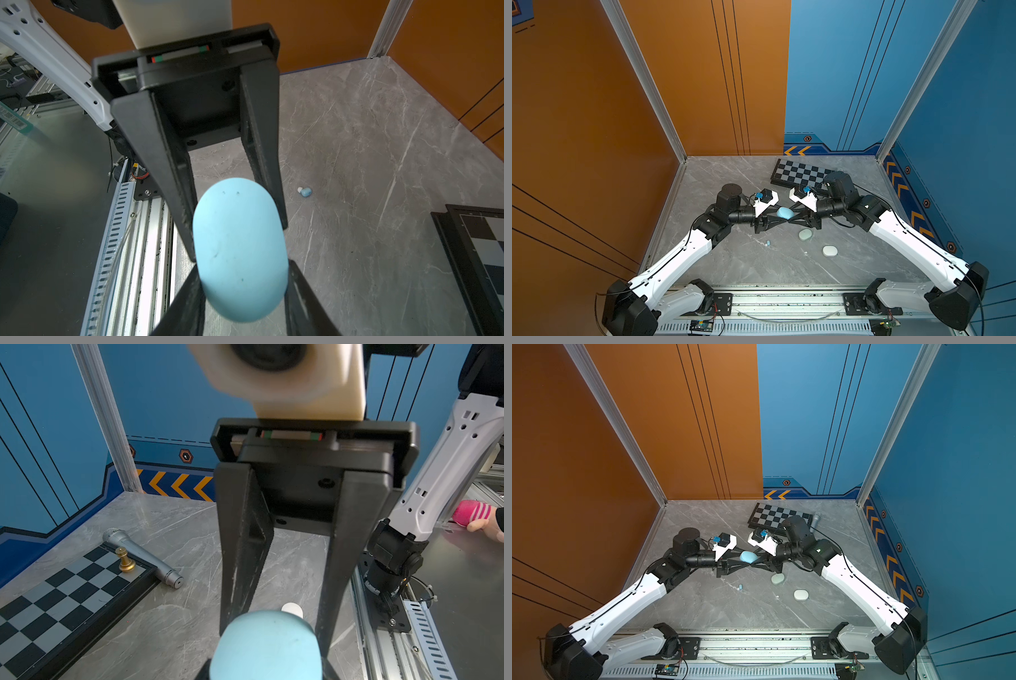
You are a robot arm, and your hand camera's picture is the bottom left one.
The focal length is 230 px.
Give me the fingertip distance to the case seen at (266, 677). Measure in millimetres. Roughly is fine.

20 mm

